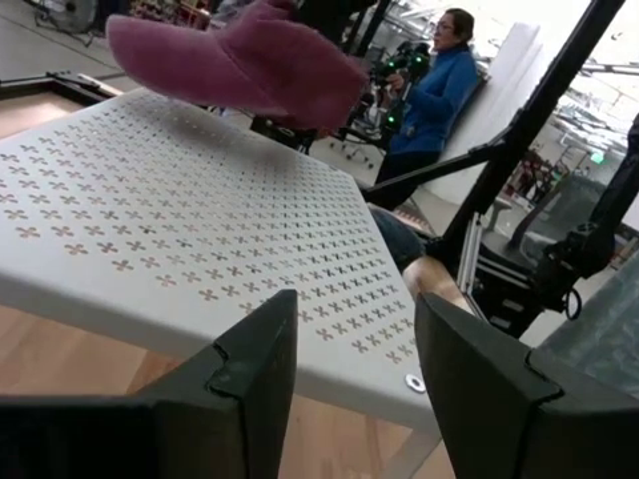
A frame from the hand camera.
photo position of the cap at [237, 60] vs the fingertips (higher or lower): Higher
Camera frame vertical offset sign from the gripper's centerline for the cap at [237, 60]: Up
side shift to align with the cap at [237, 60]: Left by 7 centimeters
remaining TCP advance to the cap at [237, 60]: 24 centimeters
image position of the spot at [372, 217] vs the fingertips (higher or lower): Higher
